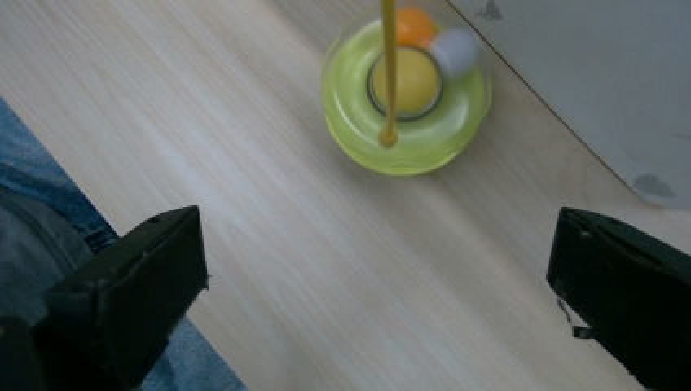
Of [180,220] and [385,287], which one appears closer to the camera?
[180,220]

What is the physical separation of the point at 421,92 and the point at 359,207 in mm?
86

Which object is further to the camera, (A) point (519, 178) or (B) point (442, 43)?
(A) point (519, 178)

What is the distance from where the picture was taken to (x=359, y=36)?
0.582 ft

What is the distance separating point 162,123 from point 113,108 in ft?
0.126

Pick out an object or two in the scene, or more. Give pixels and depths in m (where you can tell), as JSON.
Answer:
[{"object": "thin yellow stick", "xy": [388, 74], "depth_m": 0.168}, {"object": "ring toy", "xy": [404, 96]}]

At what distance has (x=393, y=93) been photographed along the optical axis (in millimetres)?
168

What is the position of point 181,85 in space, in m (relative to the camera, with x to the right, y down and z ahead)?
(-0.112, -0.075, 0.242)

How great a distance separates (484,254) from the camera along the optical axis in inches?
8.68

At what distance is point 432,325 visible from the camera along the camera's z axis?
0.730ft

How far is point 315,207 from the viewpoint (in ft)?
0.758

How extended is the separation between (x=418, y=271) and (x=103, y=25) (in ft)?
0.907

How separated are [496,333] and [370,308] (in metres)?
0.079

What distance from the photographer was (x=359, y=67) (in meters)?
0.176

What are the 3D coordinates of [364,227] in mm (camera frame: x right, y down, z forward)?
(12, 21, 228)

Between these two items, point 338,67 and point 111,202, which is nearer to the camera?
point 338,67

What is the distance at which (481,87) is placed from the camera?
0.176m

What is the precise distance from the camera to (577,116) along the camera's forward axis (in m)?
0.198
